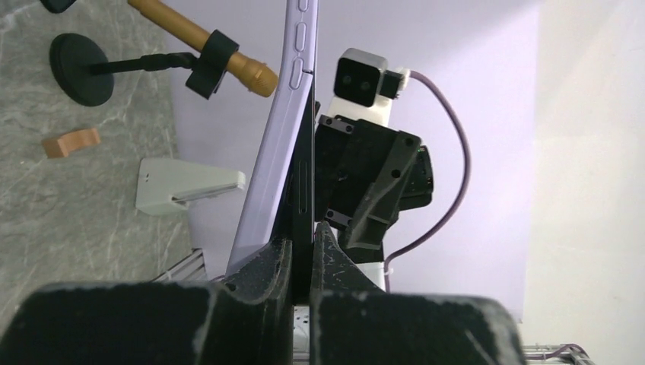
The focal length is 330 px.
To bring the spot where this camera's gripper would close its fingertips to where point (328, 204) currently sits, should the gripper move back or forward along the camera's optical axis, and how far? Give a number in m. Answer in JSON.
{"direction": "forward", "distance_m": 0.145}

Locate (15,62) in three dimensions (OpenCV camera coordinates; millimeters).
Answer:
(-393, -157, 418)

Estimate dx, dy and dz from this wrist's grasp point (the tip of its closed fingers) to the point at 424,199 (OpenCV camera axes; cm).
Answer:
(12.3, 0.0, 22.7)

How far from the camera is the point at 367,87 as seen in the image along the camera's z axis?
299mm

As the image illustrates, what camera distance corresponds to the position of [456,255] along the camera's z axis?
0.88m

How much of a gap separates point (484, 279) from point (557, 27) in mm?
651

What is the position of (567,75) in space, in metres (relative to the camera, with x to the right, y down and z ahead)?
(0.594, -0.264, 0.786)

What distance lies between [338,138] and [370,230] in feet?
0.30

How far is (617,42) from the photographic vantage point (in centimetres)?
76.8

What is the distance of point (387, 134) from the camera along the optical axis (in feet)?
0.95

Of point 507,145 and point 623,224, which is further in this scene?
point 623,224

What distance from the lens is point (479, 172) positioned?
0.83 m

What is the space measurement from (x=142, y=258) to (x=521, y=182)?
899 mm

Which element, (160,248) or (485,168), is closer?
(160,248)

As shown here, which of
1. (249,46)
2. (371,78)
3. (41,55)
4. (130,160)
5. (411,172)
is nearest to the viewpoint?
(371,78)

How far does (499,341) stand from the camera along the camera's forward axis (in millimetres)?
31

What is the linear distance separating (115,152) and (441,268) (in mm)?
808

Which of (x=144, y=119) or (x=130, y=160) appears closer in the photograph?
(x=130, y=160)

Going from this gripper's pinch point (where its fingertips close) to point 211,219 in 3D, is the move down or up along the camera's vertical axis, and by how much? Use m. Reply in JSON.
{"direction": "down", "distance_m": 0.074}

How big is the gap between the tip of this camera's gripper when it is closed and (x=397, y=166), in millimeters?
139

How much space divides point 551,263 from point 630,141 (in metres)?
0.37

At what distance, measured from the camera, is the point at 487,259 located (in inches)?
34.78

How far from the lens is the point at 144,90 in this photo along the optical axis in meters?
0.68

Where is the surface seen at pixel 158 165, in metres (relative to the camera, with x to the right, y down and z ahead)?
(-0.325, -0.038, 0.652)

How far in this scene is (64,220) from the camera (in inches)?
18.49

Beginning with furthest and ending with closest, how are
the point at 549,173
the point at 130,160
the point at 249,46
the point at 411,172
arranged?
1. the point at 549,173
2. the point at 249,46
3. the point at 130,160
4. the point at 411,172

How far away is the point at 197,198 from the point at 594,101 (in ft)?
3.17
